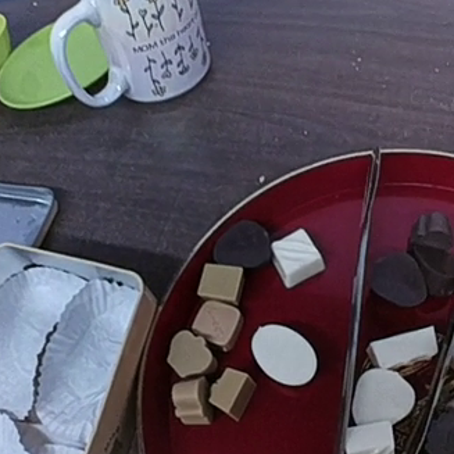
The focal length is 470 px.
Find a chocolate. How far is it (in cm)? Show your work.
Location: (396, 276)
Endpoints: (371, 280), (424, 280)
Size in the image = 424 - 371 = 53 px
True size ≈ 3.1 cm
Distance = focal length · true size / size in the image = 470 · 3.1 / 53 = 27.5 cm
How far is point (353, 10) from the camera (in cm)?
42.8
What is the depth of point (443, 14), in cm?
41.5
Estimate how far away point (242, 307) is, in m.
0.279
